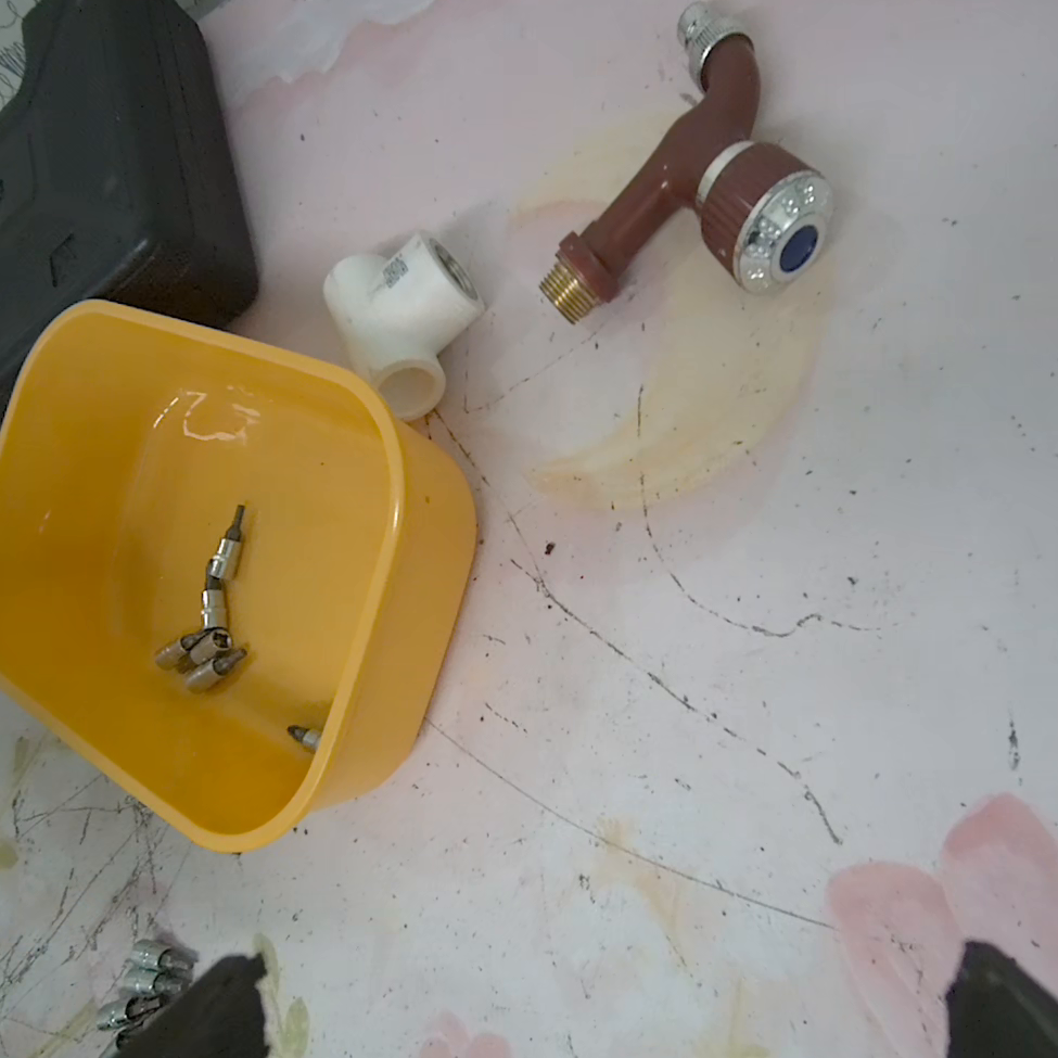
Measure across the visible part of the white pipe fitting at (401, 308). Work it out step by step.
Physical size ≈ 6.0 cm
Edges: (368, 253), (445, 379)
Apparent size = √((445 - 368)² + (379 - 253)²) = 148 px
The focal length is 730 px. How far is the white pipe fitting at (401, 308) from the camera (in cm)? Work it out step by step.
Distance from the camera = focal length · physical size / apparent size = 730 · 6.0 / 148 = 29.6 cm
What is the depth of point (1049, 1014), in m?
0.079
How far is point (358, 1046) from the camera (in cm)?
29.5
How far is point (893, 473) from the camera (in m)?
0.236
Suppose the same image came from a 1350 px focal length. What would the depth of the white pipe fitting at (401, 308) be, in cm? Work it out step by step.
Distance from the camera = focal length · physical size / apparent size = 1350 · 6.0 / 148 = 54.7 cm
